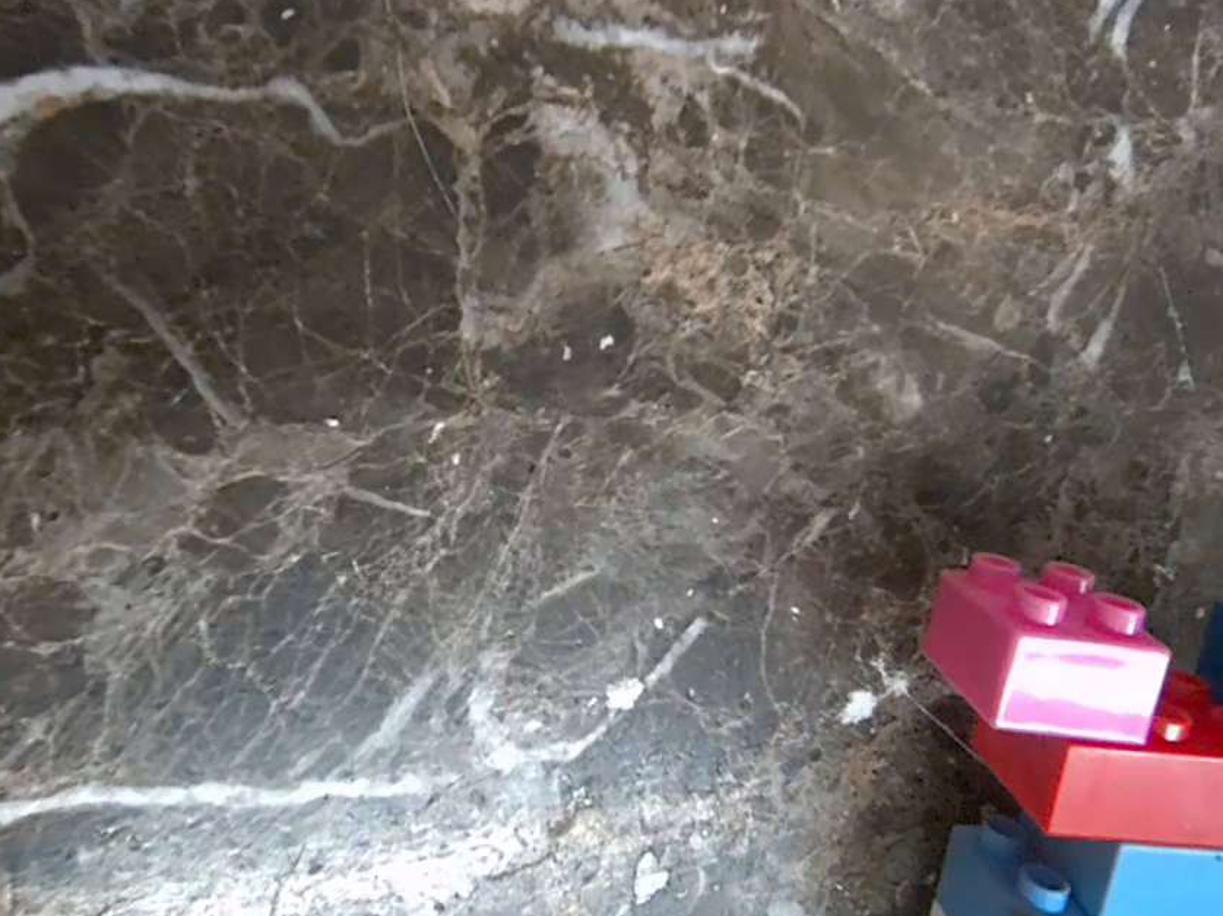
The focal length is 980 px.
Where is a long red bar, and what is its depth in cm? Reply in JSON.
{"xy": [1169, 786], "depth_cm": 19.0}
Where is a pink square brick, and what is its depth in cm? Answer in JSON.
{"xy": [1042, 649], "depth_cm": 18.3}
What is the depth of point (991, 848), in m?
0.224
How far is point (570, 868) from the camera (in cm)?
20.7
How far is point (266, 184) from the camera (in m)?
0.175
